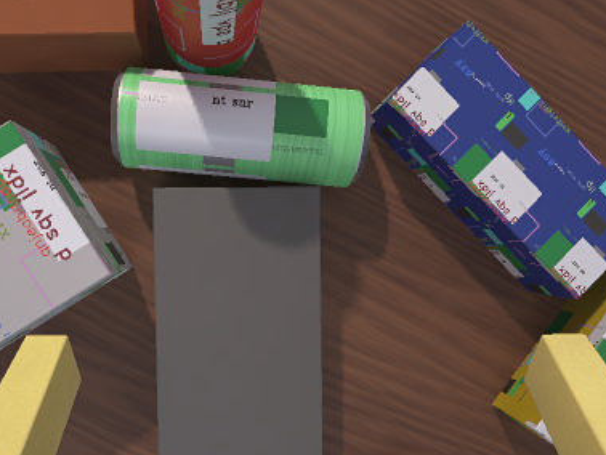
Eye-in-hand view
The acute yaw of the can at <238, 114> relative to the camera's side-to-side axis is 5 deg.
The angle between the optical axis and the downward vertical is 9 deg.
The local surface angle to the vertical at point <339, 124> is 85 deg.
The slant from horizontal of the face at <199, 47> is 90 deg.
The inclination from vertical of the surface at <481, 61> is 90 deg.
